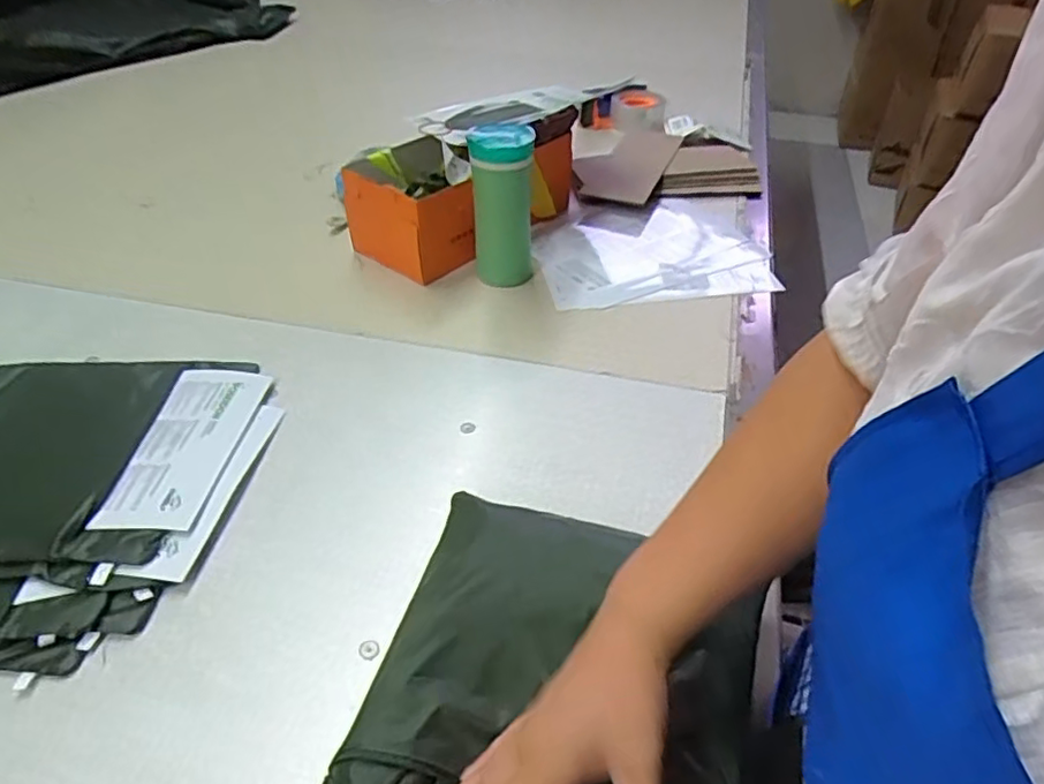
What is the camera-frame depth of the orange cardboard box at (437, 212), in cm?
95.9
